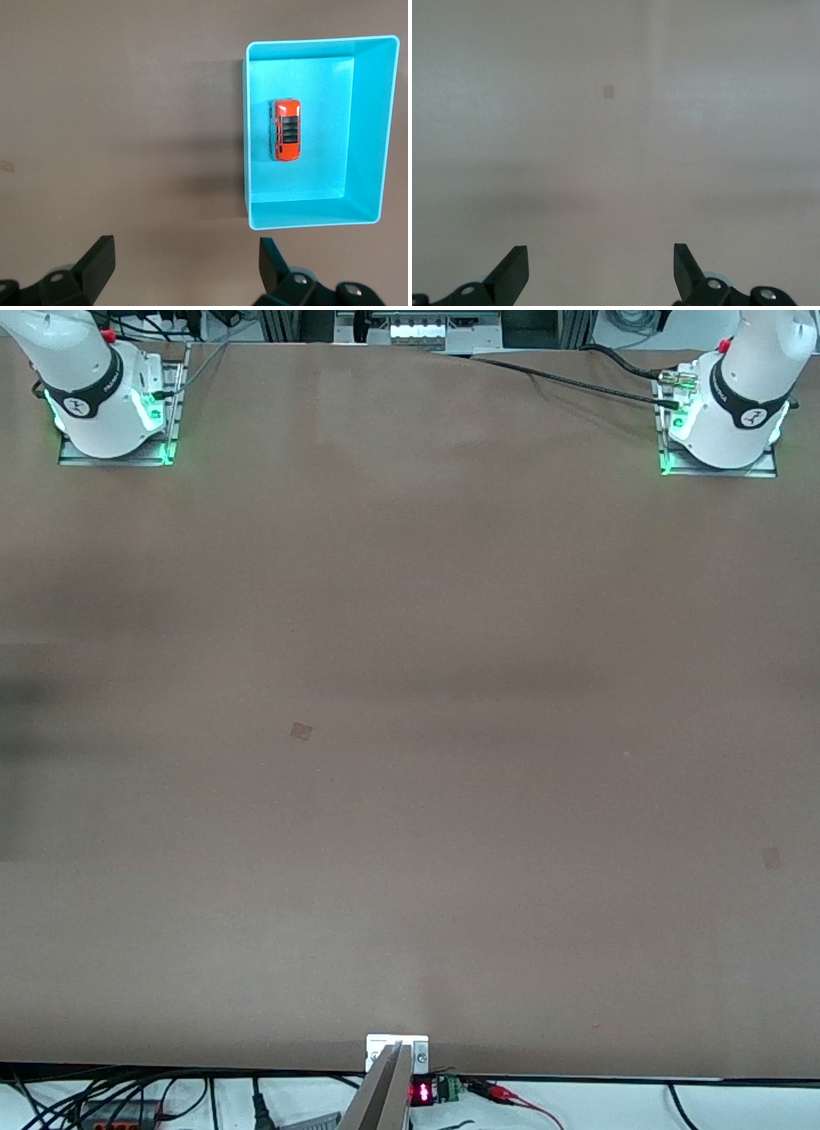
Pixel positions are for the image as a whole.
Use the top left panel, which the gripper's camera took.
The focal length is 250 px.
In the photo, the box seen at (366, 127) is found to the right of the gripper.
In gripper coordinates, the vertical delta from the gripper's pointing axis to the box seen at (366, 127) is seven centimetres up.
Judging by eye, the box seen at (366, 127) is forty-six centimetres from the camera.
